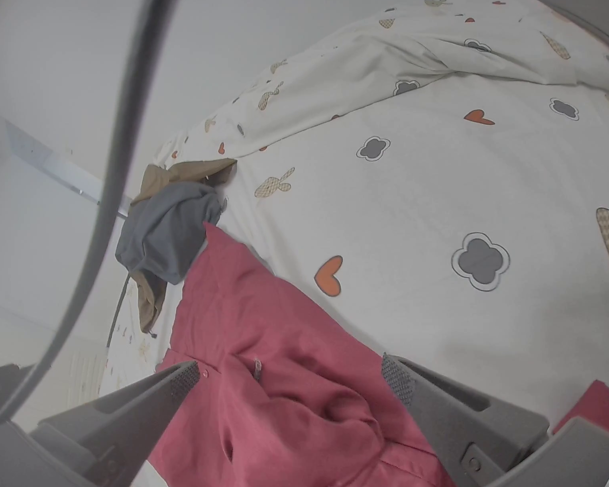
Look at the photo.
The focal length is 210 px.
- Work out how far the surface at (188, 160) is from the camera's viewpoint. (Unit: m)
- 0.753 m
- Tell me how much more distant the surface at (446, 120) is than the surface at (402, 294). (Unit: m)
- 0.053 m
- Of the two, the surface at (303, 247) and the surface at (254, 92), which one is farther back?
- the surface at (254, 92)
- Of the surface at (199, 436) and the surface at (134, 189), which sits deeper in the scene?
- the surface at (134, 189)
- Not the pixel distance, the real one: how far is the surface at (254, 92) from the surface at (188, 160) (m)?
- 0.415 m
